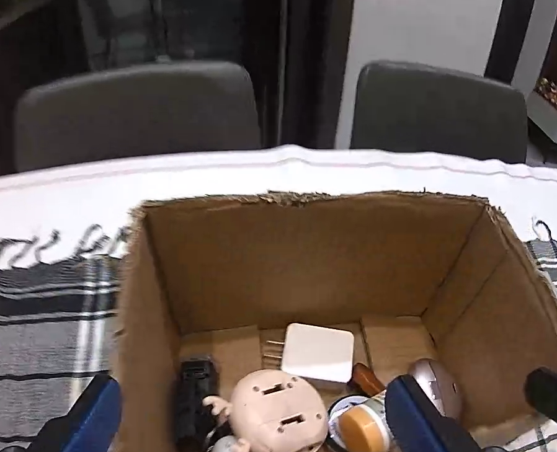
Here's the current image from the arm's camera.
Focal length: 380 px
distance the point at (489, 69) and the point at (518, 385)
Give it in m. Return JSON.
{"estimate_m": 3.25}
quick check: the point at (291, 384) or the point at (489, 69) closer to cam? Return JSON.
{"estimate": "point at (291, 384)"}
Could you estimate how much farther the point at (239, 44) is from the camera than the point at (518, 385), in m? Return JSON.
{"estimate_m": 1.11}
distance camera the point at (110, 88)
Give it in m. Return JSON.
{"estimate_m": 0.48}
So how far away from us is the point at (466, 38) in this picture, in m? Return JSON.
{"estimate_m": 1.21}
